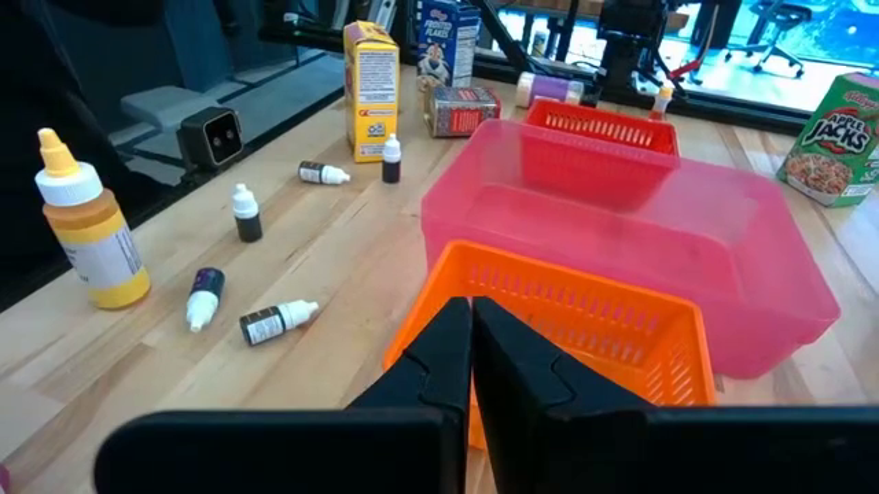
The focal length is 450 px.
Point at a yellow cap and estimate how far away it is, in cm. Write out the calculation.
Location: (62, 165)
Edge pixels: (51, 129), (64, 176)
Apparent size = sqrt((64 - 51)^2 + (176 - 129)^2) = 49 px
Physical size: about 2.5 cm
Depth = focal length * physical size / apparent size = 450 * 2.5 / 49 = 23.0 cm
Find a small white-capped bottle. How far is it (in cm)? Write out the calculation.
Location: (267, 323)
Edge pixels: (242, 332), (317, 307)
Apparent size = sqrt((317 - 242)^2 + (332 - 307)^2) = 79 px
Physical size: about 4.8 cm
Depth = focal length * physical size / apparent size = 450 * 4.8 / 79 = 27.3 cm
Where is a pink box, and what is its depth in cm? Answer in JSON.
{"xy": [664, 221], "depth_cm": 42.1}
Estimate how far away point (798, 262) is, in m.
0.291
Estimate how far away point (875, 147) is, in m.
0.434
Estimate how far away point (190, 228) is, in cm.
37.1
